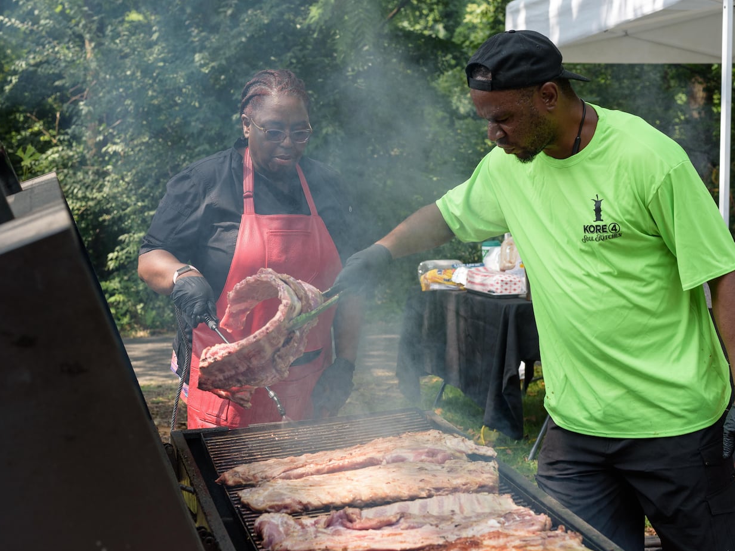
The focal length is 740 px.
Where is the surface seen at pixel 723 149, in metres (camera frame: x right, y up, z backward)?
(2.42, 0.85, -5.08)

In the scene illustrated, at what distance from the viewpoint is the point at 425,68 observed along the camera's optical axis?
11.2 meters

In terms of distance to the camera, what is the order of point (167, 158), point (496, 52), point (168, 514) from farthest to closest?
point (167, 158)
point (496, 52)
point (168, 514)

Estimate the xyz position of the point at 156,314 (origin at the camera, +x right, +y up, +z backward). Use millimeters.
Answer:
(-3312, -612, -11589)

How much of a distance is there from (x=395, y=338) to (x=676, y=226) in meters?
8.63

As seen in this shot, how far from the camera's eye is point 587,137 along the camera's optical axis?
2.34 meters

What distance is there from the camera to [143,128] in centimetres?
1067

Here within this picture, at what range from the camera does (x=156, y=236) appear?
325cm

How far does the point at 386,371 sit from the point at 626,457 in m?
6.28

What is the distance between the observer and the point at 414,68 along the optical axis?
11120 millimetres

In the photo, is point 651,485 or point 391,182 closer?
point 651,485

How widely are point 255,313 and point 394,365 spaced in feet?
19.1

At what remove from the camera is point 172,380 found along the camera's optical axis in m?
8.37

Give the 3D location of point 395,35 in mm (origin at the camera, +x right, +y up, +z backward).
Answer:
(407, 3532, -10909)

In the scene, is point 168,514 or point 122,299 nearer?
point 168,514

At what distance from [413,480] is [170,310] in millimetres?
9681

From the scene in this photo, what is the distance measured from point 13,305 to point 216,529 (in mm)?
1140

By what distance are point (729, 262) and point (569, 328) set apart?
1.67 feet

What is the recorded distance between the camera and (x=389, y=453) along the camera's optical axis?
8.58 ft

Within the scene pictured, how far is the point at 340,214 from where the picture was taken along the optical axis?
11.8ft

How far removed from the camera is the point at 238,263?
3236 millimetres

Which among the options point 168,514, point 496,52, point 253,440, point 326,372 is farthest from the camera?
point 326,372

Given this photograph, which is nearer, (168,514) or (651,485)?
(168,514)
